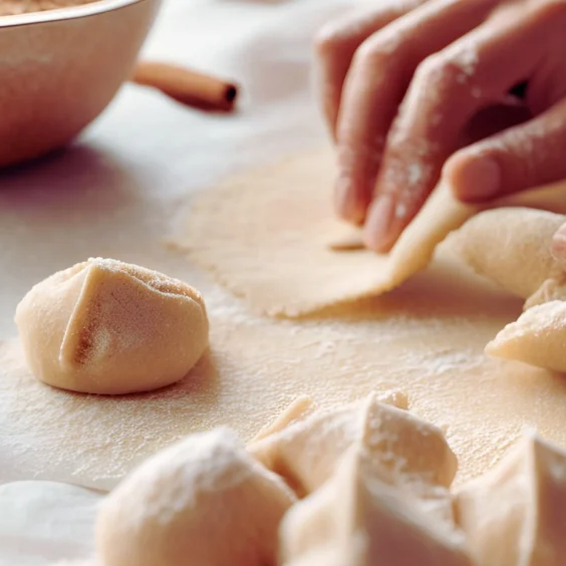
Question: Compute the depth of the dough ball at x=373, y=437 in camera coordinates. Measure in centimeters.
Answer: The camera is 34.5 cm from the dough ball at x=373, y=437.

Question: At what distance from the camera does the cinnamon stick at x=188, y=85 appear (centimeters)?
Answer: Estimated at 59.6 cm.

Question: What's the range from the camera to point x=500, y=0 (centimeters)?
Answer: Roughly 51.5 cm from the viewpoint.

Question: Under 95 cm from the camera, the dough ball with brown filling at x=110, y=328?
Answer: yes

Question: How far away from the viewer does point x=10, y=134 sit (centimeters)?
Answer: I'd estimate 50.2 cm.

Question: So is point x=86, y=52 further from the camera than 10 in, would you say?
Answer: yes

